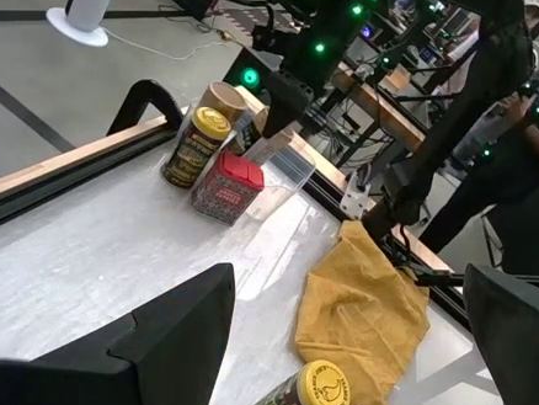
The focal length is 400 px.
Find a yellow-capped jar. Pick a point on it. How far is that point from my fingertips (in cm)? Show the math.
Where the fingertips would meet: at (354, 283), depth ~ 11.0 cm
Yellow-capped jar: at (204, 136), depth ~ 49.8 cm
Ahead = object depth - fingertip depth = 49.8 - 11.0 = 38.8 cm
Right of the fingertips ~ -15.1 cm
Down from the fingertips ~ -11.6 cm
Total distance = sqrt(ahead**2 + right**2 + down**2) = sqrt(38.8**2 + (-15.1)**2 + (-11.6)**2) = 43.2 cm
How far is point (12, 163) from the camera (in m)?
1.398
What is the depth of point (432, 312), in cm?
76.0
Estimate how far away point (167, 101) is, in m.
0.589
